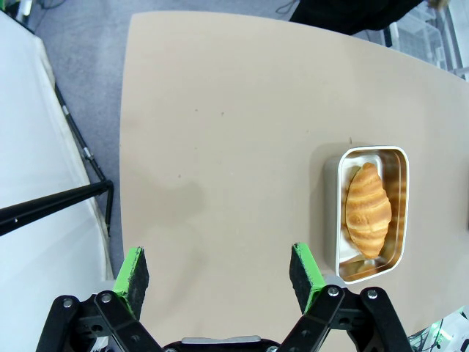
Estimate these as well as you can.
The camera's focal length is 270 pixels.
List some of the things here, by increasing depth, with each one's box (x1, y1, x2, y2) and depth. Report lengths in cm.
golden brown croissant: [345, 163, 391, 259]; 32.6 cm
silver metal tray: [325, 146, 409, 284]; 37.0 cm
black metal stand: [0, 180, 114, 235]; 37.2 cm
white fabric panel: [0, 13, 111, 351]; 77.0 cm
clear plastic box: [391, 4, 447, 70]; 133.3 cm

